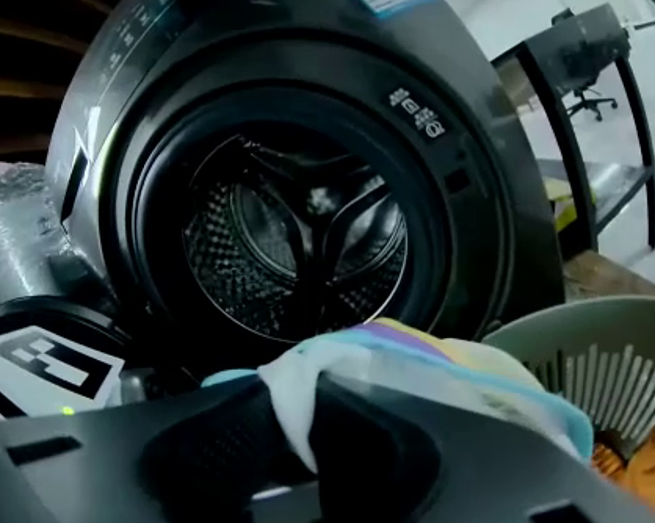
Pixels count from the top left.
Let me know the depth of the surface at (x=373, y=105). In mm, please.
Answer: Approx. 169 millimetres
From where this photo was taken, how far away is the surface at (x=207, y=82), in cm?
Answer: Approx. 16.4 centimetres
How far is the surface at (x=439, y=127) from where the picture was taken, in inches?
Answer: Approx. 6.7 inches
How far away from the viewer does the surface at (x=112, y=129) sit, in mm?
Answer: Approx. 173 millimetres
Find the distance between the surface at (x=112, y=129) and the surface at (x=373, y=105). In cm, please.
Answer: Approx. 26.9 centimetres
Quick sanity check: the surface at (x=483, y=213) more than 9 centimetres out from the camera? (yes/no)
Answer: Yes
